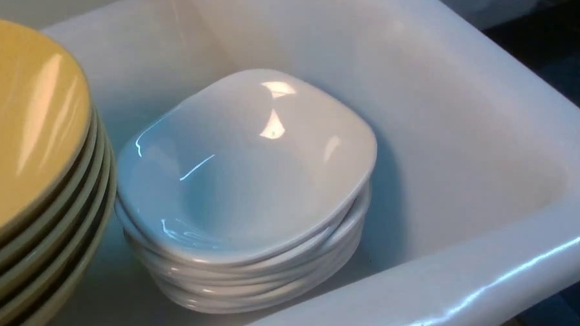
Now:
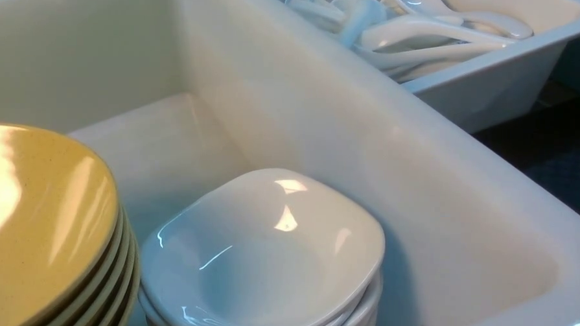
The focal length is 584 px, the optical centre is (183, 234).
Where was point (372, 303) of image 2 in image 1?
[359, 215]
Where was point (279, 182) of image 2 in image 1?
[266, 84]
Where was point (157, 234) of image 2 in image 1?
[135, 142]
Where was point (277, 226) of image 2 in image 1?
[262, 133]
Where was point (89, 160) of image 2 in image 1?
[58, 57]
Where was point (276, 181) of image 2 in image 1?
[263, 83]
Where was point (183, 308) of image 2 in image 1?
[162, 221]
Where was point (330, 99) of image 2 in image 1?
out of view
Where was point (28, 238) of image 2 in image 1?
out of view
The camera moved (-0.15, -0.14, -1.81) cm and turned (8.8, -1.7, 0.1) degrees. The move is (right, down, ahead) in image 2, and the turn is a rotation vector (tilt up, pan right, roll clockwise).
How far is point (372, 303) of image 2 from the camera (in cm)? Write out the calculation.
Match in image 1: (359, 215)
Lens distortion: small
With the camera's turn undone = (359, 215) rotated by (-8.8, 1.7, -0.1) degrees = (379, 305)
Disparity in x = 379 - 372 = 7 px, too small to triangulate
Depth ≈ 30.1 cm
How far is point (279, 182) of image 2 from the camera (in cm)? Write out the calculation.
Match in image 1: (266, 84)
Lens distortion: small
With the camera's turn undone = (266, 84) rotated by (-8.8, 1.7, -0.1) degrees = (281, 176)
Disparity in y = 176 - 182 = -6 px, too small to triangulate
Depth ≈ 36.4 cm
